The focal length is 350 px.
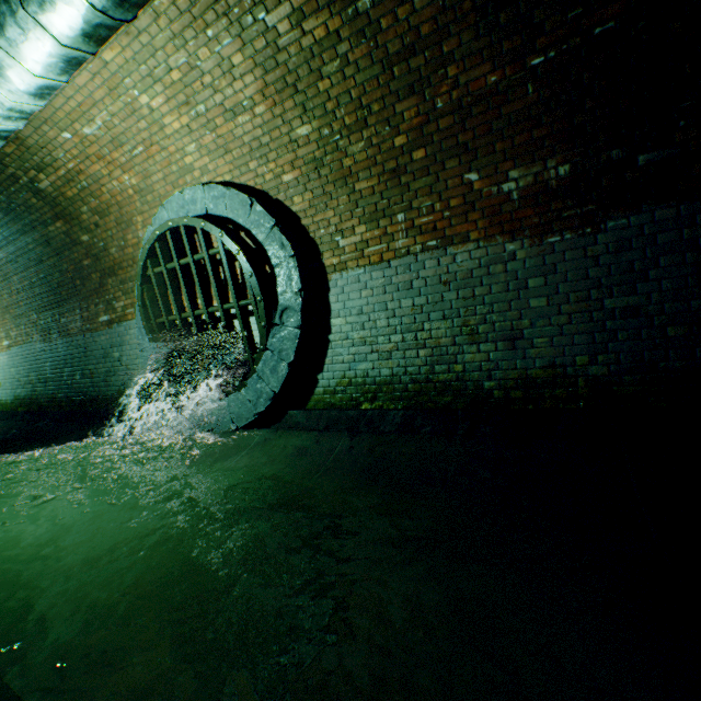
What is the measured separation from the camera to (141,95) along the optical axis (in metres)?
4.18

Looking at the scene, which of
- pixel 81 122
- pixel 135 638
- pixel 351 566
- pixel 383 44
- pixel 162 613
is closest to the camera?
pixel 135 638

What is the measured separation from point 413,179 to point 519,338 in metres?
1.97

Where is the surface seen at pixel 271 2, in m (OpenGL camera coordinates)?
(-0.73, 3.19, -3.21)

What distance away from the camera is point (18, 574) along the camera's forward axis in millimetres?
2379

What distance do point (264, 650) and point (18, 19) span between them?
442cm

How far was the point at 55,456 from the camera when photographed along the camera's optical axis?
5598 millimetres

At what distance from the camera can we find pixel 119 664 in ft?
5.11

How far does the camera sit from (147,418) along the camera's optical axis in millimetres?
6062

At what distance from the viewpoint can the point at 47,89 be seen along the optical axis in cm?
316

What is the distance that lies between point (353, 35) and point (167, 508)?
4.80 metres

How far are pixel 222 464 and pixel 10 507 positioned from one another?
2200mm

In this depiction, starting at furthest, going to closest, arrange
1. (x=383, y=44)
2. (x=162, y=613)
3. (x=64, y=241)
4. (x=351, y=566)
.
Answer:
(x=64, y=241) → (x=383, y=44) → (x=351, y=566) → (x=162, y=613)

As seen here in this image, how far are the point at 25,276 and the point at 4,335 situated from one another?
2.66m

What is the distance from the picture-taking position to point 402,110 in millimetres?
3498

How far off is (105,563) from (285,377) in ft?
7.77

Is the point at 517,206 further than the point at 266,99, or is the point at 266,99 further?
the point at 266,99

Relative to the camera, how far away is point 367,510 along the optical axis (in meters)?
2.64

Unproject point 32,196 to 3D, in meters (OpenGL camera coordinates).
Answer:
(-5.48, 2.65, -6.03)

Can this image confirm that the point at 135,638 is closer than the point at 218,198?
Yes

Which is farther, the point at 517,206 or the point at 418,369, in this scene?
the point at 418,369

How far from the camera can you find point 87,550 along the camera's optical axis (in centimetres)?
265

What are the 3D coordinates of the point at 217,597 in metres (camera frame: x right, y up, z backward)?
(-0.75, -1.39, -1.97)
